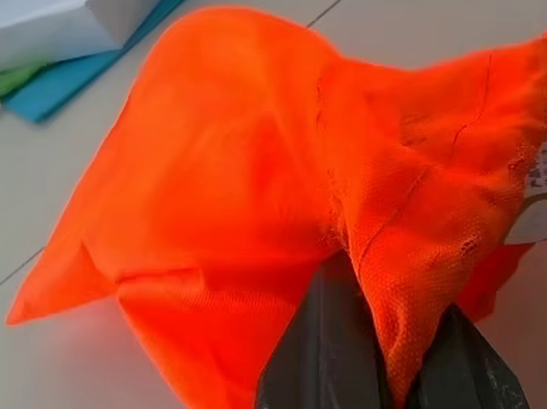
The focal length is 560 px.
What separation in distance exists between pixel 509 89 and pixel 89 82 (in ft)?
1.026

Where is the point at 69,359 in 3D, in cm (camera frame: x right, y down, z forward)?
(-7.1, 5.4, 19.8)

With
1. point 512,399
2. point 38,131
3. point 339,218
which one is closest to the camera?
point 512,399

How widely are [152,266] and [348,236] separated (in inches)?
2.27

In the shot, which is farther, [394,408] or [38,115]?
[38,115]

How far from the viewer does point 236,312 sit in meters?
0.112

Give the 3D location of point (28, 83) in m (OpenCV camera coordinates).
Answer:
(-0.169, -0.084, 0.402)

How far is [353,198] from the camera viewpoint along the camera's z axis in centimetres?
8.2

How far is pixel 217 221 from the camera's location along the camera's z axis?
0.383 ft

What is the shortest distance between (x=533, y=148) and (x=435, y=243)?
0.090 feet

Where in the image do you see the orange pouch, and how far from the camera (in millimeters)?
(290, 182), 108 millimeters

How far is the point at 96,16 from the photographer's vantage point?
350 millimetres

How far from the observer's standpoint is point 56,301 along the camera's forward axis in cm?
17.6

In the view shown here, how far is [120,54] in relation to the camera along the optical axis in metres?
0.364

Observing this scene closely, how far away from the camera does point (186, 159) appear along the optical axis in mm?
131

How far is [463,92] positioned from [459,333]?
0.048 m

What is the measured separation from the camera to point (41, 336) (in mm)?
213
